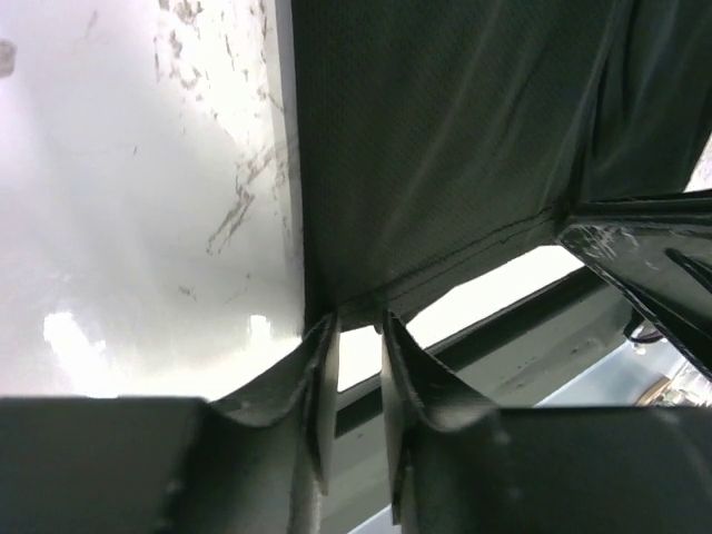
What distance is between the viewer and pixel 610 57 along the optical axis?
0.516 ft

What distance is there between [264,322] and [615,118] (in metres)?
0.165

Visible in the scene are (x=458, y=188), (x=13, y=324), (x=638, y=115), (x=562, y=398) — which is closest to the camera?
(x=13, y=324)

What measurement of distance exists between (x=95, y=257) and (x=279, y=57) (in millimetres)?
60

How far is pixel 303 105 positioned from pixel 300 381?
0.063m

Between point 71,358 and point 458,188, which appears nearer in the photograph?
point 71,358

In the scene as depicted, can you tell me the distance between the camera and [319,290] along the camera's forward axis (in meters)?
0.142

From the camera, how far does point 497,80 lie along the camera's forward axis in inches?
5.25

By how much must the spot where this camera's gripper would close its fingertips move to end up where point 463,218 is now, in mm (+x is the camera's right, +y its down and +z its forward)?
(39, -37, 12)

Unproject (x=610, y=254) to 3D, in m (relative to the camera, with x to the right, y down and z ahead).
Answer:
(0.090, -0.006, 0.158)

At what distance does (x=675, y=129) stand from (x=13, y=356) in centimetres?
27.3

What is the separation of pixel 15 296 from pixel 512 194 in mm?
156

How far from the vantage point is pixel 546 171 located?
169 millimetres

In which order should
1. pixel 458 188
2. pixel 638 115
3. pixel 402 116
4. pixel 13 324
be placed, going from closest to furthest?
pixel 13 324 < pixel 402 116 < pixel 458 188 < pixel 638 115

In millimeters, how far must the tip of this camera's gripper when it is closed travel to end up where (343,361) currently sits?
31

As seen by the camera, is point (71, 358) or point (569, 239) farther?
point (569, 239)

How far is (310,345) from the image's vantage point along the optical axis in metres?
0.114

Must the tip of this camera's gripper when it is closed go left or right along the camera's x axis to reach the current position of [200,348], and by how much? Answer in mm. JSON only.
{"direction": "left", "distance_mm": 46}

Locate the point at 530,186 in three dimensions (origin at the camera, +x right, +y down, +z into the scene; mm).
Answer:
(66, -33, 170)

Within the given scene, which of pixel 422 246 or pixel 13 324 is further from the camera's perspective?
pixel 422 246

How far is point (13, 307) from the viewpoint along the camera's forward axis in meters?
0.092

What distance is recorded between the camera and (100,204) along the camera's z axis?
9.0cm

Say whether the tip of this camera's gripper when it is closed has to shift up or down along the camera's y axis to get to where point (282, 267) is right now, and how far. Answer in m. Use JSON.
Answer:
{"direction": "up", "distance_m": 0.019}

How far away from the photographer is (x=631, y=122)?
18.6cm

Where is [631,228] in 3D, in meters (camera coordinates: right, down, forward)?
(0.092, -0.014, 0.148)

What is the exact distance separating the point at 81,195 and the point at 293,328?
7.7 centimetres

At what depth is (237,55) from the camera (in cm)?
8.9
